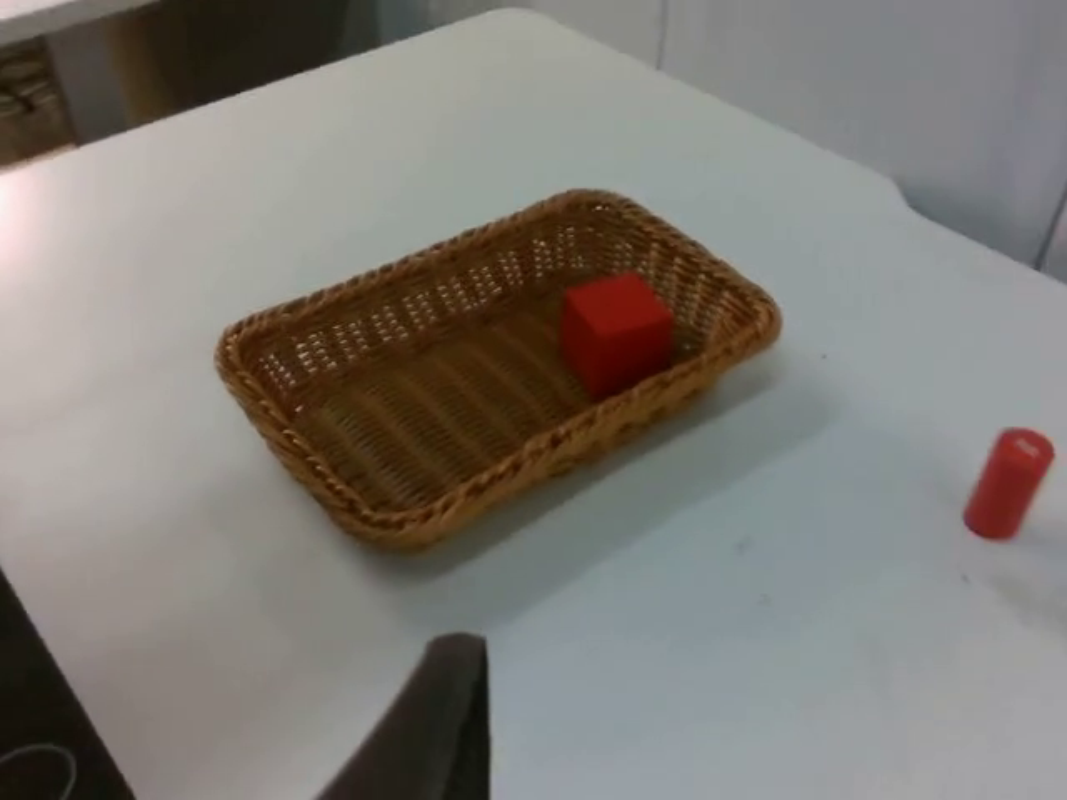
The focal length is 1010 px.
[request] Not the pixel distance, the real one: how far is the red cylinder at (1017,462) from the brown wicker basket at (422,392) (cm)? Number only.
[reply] 32.9
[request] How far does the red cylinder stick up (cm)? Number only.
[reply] 6.1
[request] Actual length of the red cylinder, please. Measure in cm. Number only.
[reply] 6.4
